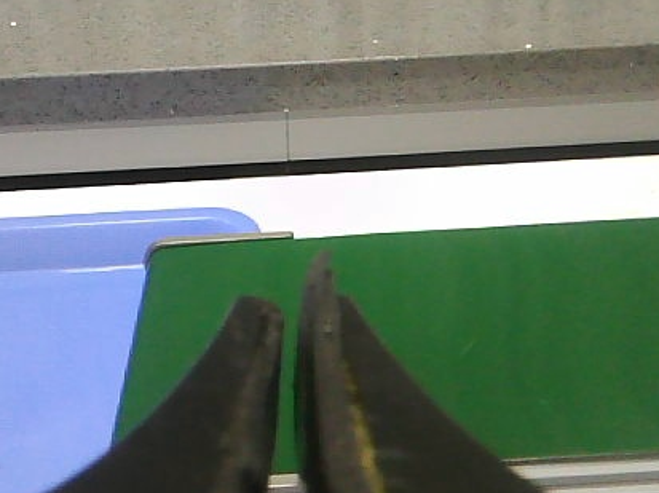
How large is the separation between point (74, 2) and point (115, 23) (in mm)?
76

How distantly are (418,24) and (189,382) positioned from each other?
564mm

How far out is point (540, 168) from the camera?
61.3 cm

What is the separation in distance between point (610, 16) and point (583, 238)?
0.282m

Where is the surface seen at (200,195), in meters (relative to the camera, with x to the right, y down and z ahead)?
(-0.099, -0.039, 0.595)

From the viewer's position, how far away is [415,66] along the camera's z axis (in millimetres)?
565

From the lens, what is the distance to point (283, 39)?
593mm

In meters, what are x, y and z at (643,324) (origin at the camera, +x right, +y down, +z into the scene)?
(0.141, 0.034, 0.367)

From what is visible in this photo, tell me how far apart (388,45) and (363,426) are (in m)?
0.526

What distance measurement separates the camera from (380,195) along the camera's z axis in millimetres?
588

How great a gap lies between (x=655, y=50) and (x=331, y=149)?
0.246m

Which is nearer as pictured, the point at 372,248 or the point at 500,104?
the point at 372,248

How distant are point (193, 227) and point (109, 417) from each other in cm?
13.8

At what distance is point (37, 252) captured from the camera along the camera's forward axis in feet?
1.676

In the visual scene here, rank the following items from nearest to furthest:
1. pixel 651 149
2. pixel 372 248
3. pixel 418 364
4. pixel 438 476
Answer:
pixel 438 476
pixel 418 364
pixel 372 248
pixel 651 149

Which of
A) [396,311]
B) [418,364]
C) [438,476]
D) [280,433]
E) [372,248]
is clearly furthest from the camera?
[372,248]

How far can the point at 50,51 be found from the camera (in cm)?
58.4

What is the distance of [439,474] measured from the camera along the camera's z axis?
0.075 metres

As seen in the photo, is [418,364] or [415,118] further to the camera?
[415,118]

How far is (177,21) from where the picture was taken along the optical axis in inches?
24.91

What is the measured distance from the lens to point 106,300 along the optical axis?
0.491 m

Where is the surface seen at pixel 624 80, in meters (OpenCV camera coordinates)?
(0.216, -0.122, 0.578)
